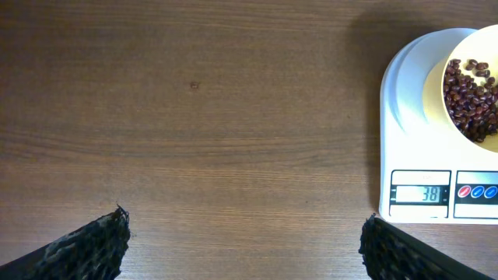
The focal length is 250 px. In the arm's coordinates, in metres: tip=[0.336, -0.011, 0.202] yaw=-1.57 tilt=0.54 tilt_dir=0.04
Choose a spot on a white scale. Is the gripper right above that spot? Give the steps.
White scale: pixel (438, 180)
Going straight down, the gripper lands at: (252, 182)
Error right in the image ≈ 0.213 m
Error up in the image ≈ 0.007 m
Image right, in the arm's axes = (cos(yaw), sin(yaw)) = (cos(-1.57), sin(-1.57)) = (0.001, -1.000)
Image up, in the arm's axes = (-sin(yaw), cos(yaw)) = (1.000, 0.001)
Move = error right × image right + error up × image up = 0.213 × (0.001, -1.000) + 0.007 × (1.000, 0.001) = (0.007, -0.213) m
Goal = tip + move = (0.336, -0.011) + (0.007, -0.213) = (0.343, -0.224) m
Distance to move = √(0.007² + (-0.213)²) = 0.213 m
Lined up (within 0.02 m)? 0.213 ≥ 0.02, so no
